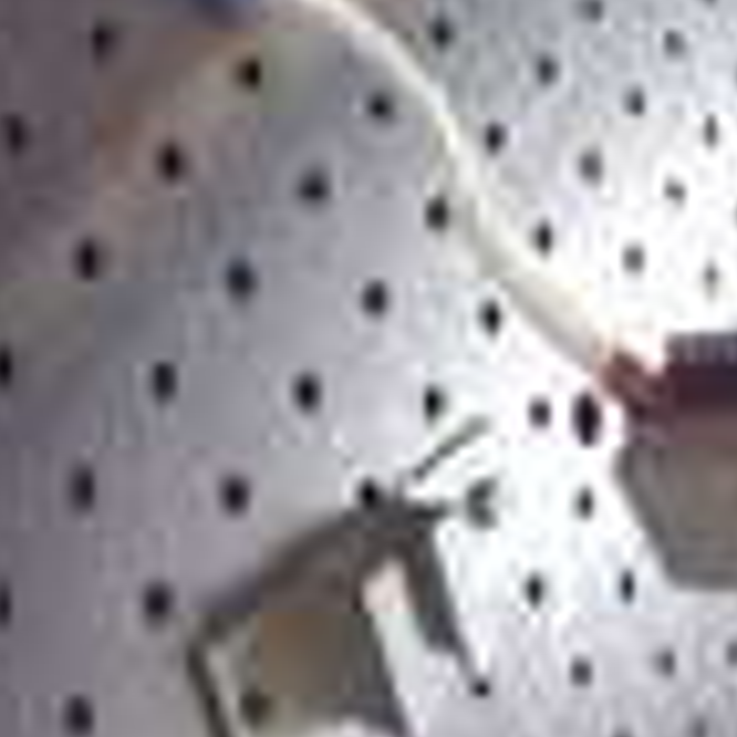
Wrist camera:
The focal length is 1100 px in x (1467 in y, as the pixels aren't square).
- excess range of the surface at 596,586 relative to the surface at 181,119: 64 mm
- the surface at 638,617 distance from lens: 305 mm
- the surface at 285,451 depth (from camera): 244 mm
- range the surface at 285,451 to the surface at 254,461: 8 mm
